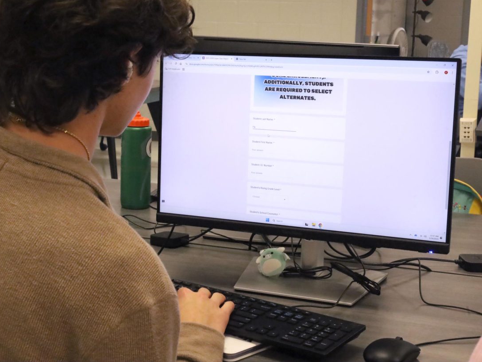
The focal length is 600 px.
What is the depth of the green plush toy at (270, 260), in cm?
122.9
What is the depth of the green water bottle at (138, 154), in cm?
163.7
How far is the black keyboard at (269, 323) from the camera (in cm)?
97.9
